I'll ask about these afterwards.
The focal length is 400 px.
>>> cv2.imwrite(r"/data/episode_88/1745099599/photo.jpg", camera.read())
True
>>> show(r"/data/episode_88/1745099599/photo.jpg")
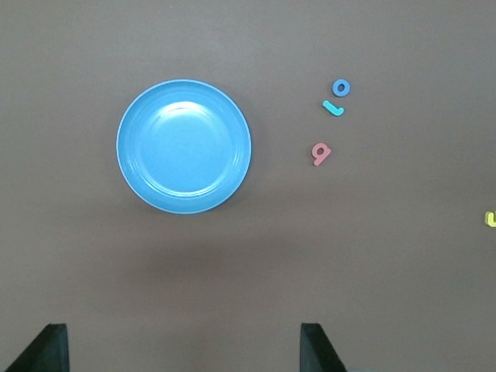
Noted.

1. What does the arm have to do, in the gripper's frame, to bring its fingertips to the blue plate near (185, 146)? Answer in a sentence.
To touch the blue plate near (185, 146), the robot must shift its gripper 1.1 inches left, 3.1 inches up and 17.4 inches forward.
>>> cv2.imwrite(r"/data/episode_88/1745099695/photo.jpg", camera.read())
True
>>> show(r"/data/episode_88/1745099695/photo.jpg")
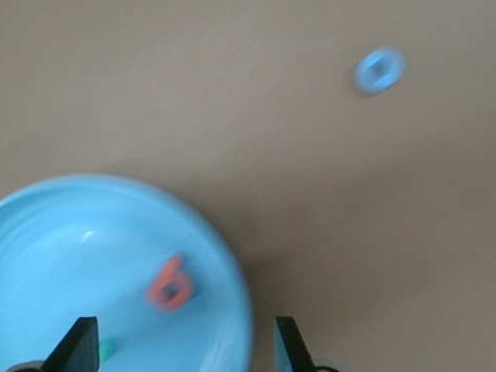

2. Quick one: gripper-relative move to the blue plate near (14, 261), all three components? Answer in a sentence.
To bring the fingertips to the blue plate near (14, 261), the gripper must move 4.6 inches left, 0.1 inches up and 3.6 inches forward.
